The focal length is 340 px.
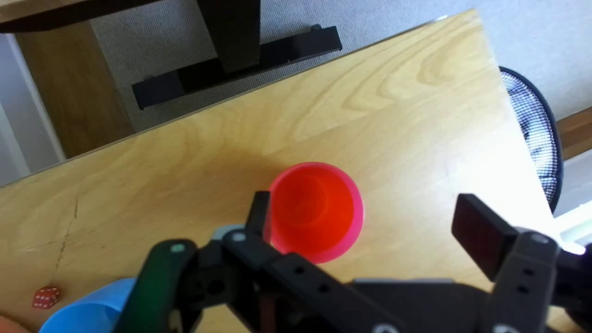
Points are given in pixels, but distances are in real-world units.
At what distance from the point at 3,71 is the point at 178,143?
3.057ft

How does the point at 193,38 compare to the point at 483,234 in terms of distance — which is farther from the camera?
the point at 193,38

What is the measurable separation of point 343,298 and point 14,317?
39.4 cm

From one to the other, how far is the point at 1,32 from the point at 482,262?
537 mm

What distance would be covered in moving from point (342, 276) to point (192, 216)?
6.67 inches

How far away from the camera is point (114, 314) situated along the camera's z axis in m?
0.328

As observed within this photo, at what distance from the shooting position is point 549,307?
0.079 m

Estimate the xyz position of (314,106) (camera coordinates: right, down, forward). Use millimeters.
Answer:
(17, -64, 357)

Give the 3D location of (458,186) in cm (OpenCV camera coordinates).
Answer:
(17.6, 2.1, 37.3)

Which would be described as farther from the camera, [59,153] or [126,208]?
[59,153]

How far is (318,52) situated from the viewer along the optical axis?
41.32 inches

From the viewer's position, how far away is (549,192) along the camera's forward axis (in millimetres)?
759

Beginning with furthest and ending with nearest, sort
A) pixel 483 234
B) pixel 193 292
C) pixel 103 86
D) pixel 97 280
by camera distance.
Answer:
pixel 103 86 > pixel 97 280 > pixel 483 234 > pixel 193 292

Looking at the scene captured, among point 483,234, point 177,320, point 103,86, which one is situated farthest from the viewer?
point 103,86

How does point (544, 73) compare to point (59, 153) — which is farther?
point (544, 73)

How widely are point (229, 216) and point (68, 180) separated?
0.524 ft

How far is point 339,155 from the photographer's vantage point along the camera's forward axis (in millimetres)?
360

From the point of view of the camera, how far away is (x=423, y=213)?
370 mm

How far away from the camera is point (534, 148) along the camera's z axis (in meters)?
0.771

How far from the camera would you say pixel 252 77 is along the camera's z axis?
3.579ft

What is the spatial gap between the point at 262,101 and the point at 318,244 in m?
0.158

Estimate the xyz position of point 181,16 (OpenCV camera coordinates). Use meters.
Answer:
(-0.376, -0.486, 1.092)

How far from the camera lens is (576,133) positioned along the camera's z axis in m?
1.263
